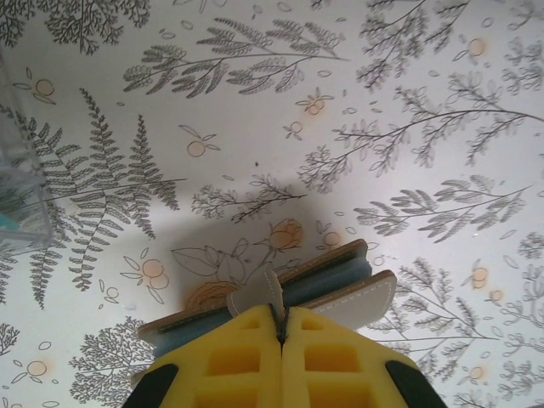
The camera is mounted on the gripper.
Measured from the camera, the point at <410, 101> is 0.178 m away.
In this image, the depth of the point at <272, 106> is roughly 0.168 m.
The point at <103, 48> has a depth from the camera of 0.152 m.
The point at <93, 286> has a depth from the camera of 0.171 m.
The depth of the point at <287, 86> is 0.167 m.
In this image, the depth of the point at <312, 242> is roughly 0.184 m.
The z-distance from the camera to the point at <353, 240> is 0.187 m.
